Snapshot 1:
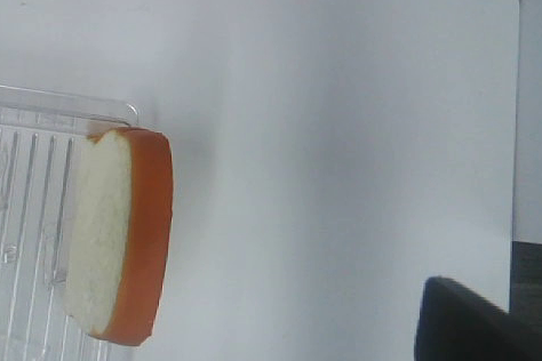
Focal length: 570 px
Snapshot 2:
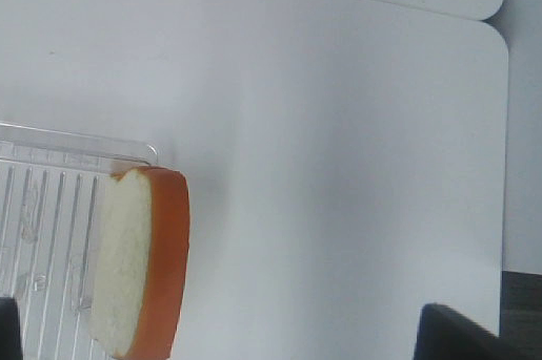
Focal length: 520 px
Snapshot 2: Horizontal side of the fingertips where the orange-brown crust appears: left
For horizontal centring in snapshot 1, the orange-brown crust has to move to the right.
